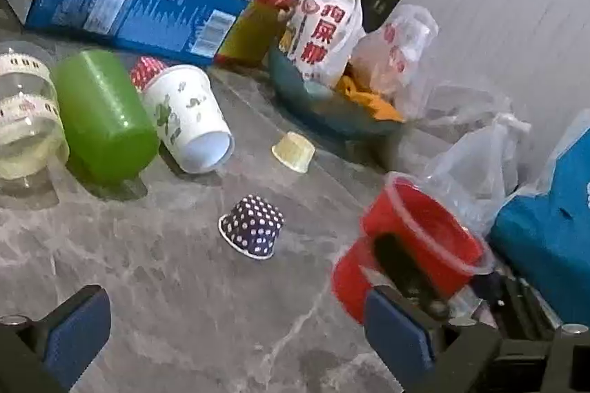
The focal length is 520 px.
Going from the green plastic cup seen at (111, 134) to the white printed paper cup seen at (180, 103) in camera left/right, up/down and forward/back terms: 4 cm to the right, 3 cm up and 9 cm forward.
In the frame, the green plastic cup seen at (111, 134) relative to the dark polka-dot paper cup seen at (253, 224) is on the left.
In image terms, the vertical direction the green plastic cup seen at (111, 134) must move to reach the dark polka-dot paper cup seen at (253, 224) is down.
